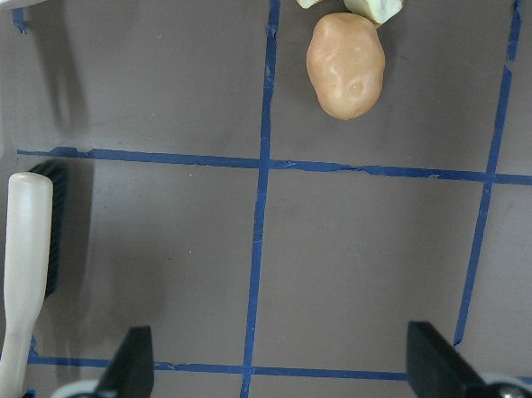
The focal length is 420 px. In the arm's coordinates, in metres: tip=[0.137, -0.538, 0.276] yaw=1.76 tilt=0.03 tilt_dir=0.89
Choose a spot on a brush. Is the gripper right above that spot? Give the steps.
Brush: pixel (36, 196)
Spot straight below the gripper: (251, 201)
Error right in the image ≈ -0.203 m
Error up in the image ≈ 0.016 m
Image right, in the arm's axes = (cos(yaw), sin(yaw)) = (cos(1.76), sin(1.76)) = (-0.188, 0.982)
Image up, in the arm's axes = (-sin(yaw), cos(yaw)) = (-0.982, -0.188)
Move = error right * image right + error up * image up = -0.203 * (-0.188, 0.982) + 0.016 * (-0.982, -0.188) = (0.022, -0.202) m
Goal = tip + move = (0.137, -0.538) + (0.022, -0.202) = (0.159, -0.740) m
Length of the move = sqrt(0.022^2 + (-0.202)^2) = 0.203 m
Lined up (within 0.02 m)? 0.203 >= 0.02, so no
